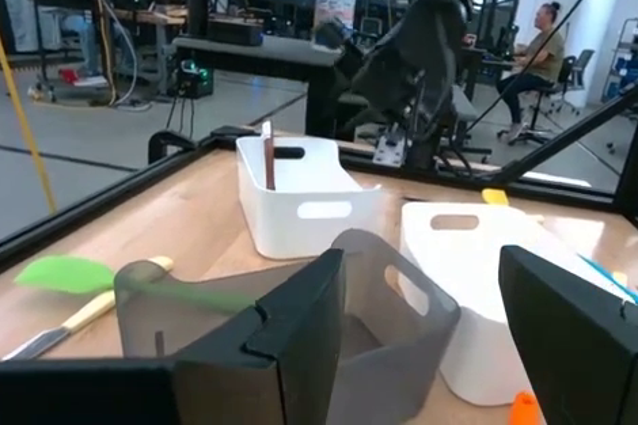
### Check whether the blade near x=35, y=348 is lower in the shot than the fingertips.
Yes.

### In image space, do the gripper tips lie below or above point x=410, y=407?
Above.

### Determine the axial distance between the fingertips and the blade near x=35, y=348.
Approx. 155mm.

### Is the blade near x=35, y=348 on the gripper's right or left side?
Left.

